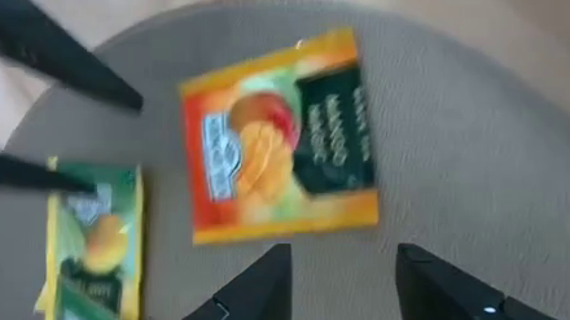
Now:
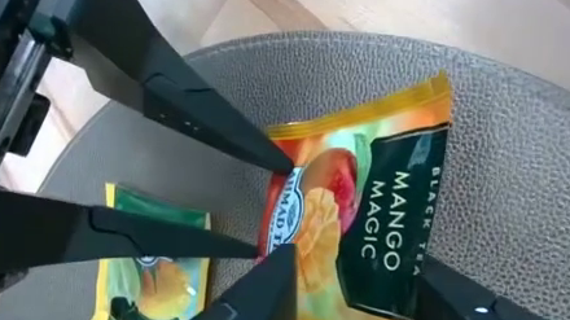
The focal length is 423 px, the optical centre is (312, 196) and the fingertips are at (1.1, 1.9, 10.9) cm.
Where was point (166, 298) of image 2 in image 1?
[108, 249]
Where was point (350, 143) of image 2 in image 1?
[270, 85]
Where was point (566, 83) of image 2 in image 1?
[451, 30]
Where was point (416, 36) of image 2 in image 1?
out of view
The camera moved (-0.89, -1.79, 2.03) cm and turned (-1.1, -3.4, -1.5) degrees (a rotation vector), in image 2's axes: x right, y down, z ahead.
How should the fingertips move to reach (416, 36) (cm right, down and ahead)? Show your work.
Match in image 1: out of view, so can't triangulate
Estimated depth ≈ 12.7 cm
Right of the camera = (x − centre x) × depth ÷ focal length = (416 − 312) × 12.7 ÷ 423 = 3.1 cm
Down from the camera = (y − centre y) × depth ÷ focal length = (36 − 196) × 12.7 ÷ 423 = -4.8 cm
Offset = (right, down, depth) − fingertips = (3.1, -4.8, 12.7) − (1.1, 1.9, 10.9) = (2.0, -6.7, 1.8) cm
If I closed now, would that point be between the fingertips? no
